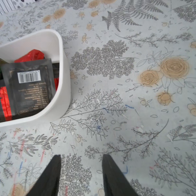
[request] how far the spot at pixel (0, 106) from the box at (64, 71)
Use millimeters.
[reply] ~141 millimeters.
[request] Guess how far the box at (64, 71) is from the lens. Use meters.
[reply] ~0.158 meters.
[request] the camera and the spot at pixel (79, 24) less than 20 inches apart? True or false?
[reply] True.
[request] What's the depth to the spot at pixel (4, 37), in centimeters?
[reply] ~32.4 centimeters.
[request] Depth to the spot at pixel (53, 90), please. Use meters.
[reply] ~0.168 meters.
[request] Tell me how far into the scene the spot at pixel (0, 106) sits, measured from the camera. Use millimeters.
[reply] ~178 millimeters.
